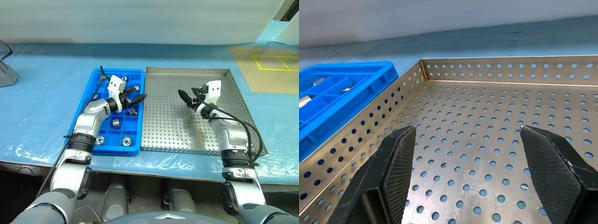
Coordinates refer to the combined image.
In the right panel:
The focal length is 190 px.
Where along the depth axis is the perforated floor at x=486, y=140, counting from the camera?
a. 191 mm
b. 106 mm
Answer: a
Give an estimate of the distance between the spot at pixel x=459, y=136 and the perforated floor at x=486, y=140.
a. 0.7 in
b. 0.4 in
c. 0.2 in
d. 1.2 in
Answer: d
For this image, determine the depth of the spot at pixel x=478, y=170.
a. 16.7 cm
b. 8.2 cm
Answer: a
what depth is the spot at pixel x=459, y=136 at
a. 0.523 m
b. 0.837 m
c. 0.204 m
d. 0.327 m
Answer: c
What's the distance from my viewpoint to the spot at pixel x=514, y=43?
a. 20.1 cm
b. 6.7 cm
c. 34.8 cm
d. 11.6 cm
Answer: c
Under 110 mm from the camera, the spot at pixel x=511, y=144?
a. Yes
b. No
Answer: b
